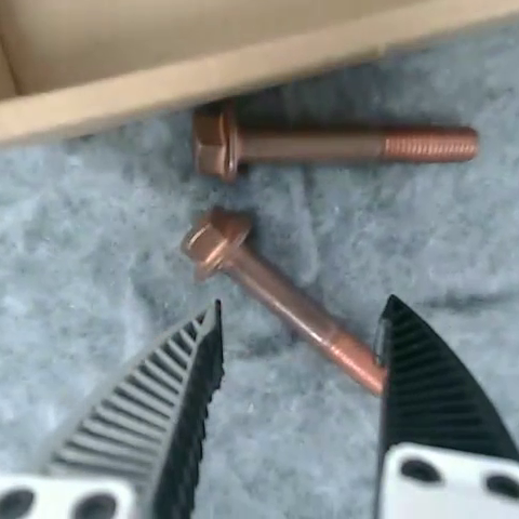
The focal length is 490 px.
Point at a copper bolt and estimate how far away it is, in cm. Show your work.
Position in the image: (223, 145)
Edge pixels: (194, 144), (478, 144)
Span in pixels = 478 - 194 = 284 px
Actual span ≈ 8.1 cm
Distance = focal length * actual span / span in pixels = 490 * 8.1 / 284 = 14.0 cm
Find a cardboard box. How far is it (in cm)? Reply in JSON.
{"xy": [23, 69], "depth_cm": 13.5}
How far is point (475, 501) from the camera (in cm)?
6.8
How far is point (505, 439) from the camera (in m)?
0.08
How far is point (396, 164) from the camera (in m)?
0.15
